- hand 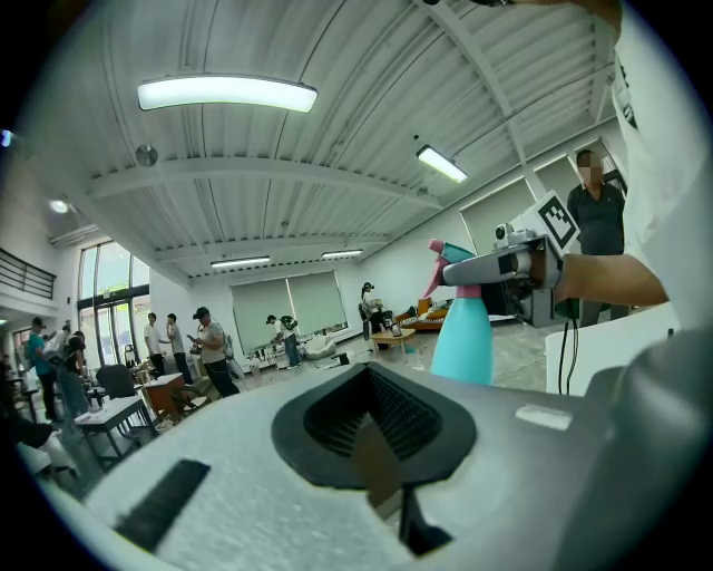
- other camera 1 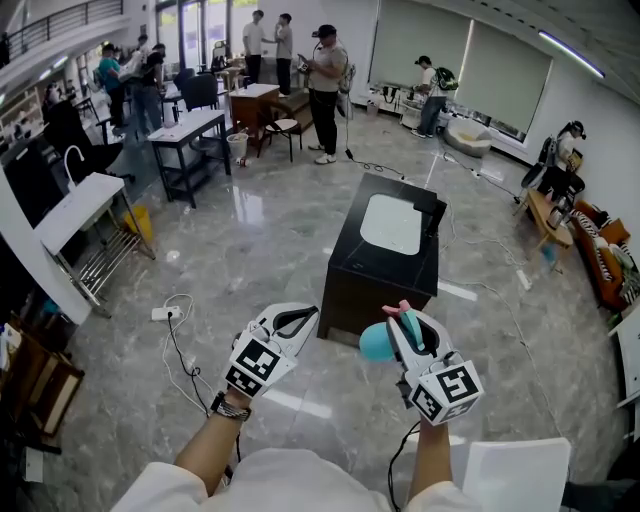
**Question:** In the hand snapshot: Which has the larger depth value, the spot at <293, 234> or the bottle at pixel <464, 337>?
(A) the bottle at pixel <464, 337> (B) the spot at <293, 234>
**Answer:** B

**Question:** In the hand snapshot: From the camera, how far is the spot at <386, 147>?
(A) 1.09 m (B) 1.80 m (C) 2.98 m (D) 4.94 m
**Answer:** B

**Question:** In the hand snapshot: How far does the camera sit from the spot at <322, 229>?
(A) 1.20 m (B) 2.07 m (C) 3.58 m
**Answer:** C

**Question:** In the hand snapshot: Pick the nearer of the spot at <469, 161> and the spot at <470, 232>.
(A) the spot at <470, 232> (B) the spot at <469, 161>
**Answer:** B

